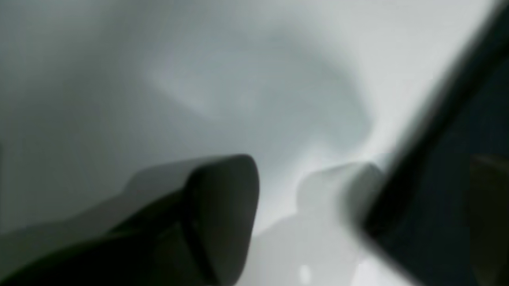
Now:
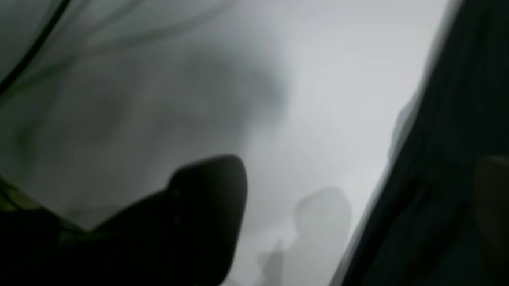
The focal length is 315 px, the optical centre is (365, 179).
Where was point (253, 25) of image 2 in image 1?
out of view
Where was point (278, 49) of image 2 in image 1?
out of view
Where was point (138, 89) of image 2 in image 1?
out of view
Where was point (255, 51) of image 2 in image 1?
out of view
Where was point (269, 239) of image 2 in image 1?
out of view
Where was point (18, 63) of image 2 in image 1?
out of view
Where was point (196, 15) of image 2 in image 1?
out of view
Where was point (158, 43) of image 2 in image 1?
out of view
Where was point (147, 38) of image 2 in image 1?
out of view
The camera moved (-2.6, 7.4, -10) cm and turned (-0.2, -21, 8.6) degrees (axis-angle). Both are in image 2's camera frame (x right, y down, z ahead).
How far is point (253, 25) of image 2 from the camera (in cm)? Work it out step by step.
In image 1: out of view, so can't triangulate
Estimated depth ≈ 20.5 cm
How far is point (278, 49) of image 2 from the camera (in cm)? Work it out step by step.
In image 1: out of view, so can't triangulate
Estimated depth ≈ 20.8 cm
